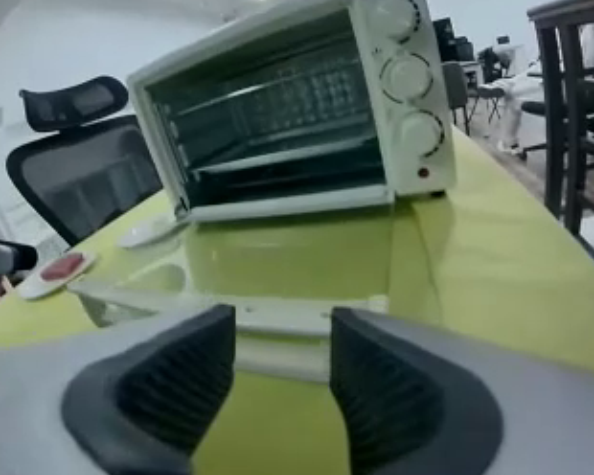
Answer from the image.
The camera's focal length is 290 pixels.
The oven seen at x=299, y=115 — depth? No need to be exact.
22 in
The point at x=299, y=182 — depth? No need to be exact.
17 in
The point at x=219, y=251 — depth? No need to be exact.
15 in
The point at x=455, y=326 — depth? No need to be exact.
8 in
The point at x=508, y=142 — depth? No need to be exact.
82 in
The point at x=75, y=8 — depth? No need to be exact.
85 in
